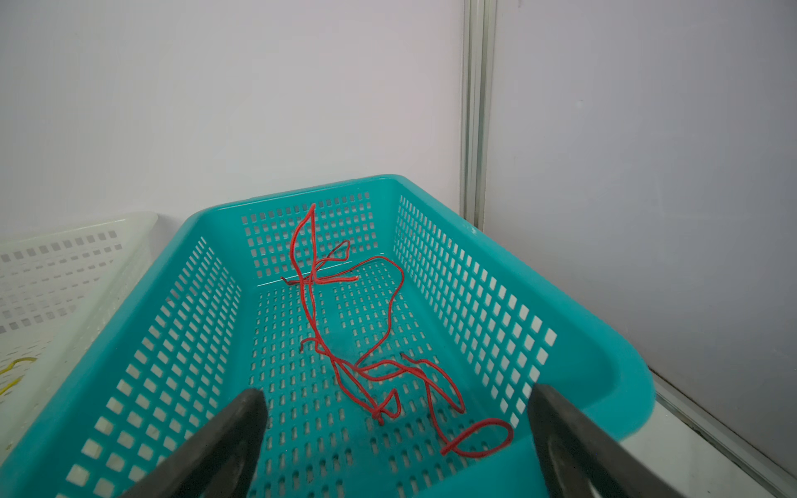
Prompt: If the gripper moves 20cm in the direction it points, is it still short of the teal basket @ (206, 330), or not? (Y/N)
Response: N

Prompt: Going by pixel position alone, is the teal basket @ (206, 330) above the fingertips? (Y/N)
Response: Y

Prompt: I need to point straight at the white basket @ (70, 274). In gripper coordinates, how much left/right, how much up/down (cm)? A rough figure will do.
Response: left: 37cm / down: 9cm

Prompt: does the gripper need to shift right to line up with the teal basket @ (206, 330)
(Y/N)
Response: N

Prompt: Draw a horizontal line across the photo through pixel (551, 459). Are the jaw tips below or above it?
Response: above

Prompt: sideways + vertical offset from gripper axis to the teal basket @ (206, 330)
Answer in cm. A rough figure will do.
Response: left: 16cm / down: 9cm

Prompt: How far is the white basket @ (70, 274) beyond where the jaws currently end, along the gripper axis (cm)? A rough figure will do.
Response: 22cm

